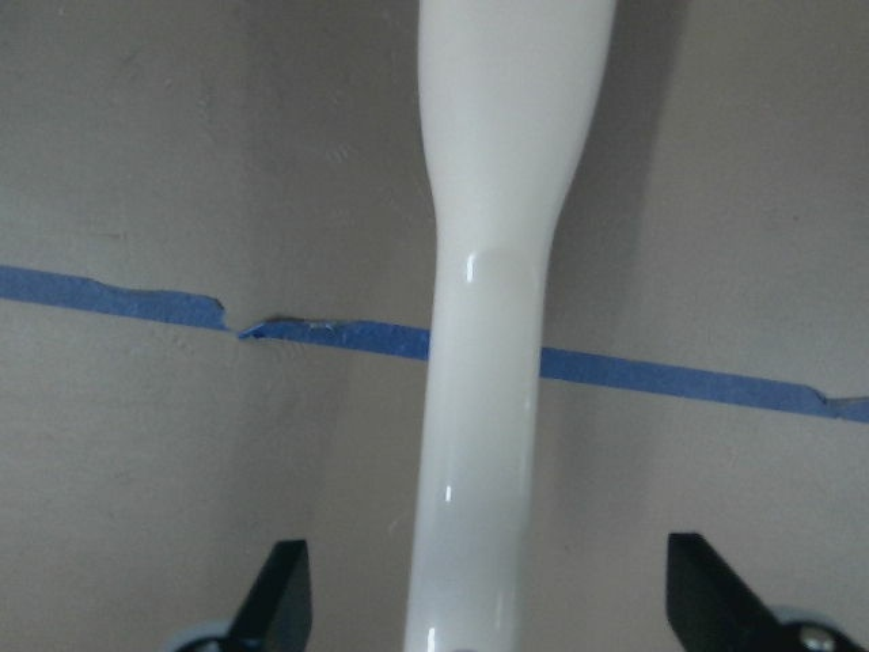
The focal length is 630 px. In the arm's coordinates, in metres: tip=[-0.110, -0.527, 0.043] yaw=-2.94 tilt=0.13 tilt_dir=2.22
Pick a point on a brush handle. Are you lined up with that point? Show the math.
Brush handle: pixel (511, 68)
Where the gripper would land: (484, 555)
Offset right in the picture ~ 0.005 m
Offset up in the picture ~ 0.113 m
Picture right, in the arm's axes = (cos(yaw), sin(yaw)) = (cos(-2.94), sin(-2.94)) = (-0.980, -0.200)
Picture up, in the arm's axes = (-sin(yaw), cos(yaw)) = (0.200, -0.980)
Move = offset right * picture right + offset up * picture up = 0.005 * (-0.980, -0.200) + 0.113 * (0.200, -0.980) = (0.018, -0.112) m
Target = tip + move = (-0.110, -0.527) + (0.018, -0.112) = (-0.092, -0.639) m
Distance to move = sqrt(0.018**2 + (-0.112)**2) = 0.113 m
Lined up (within 0.02 m)? 0.113 >= 0.02, so no
